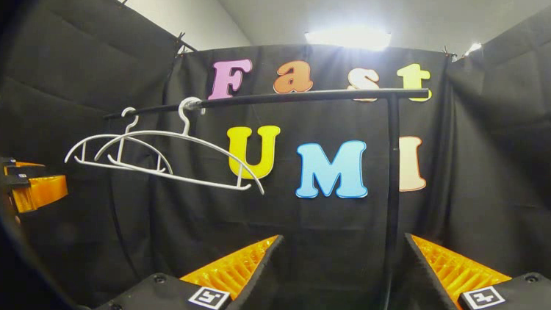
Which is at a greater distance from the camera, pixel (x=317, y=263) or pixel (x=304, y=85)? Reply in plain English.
Pixel (x=304, y=85) is deeper.
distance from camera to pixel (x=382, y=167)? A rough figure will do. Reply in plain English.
Looks like 99 cm.
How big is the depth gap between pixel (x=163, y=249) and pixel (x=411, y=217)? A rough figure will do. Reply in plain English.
Pixel (x=163, y=249) is farther by 25 cm.
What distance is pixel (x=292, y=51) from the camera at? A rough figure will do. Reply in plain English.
Somewhere near 131 cm.
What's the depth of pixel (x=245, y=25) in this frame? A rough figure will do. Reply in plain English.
Somewhere near 272 cm.
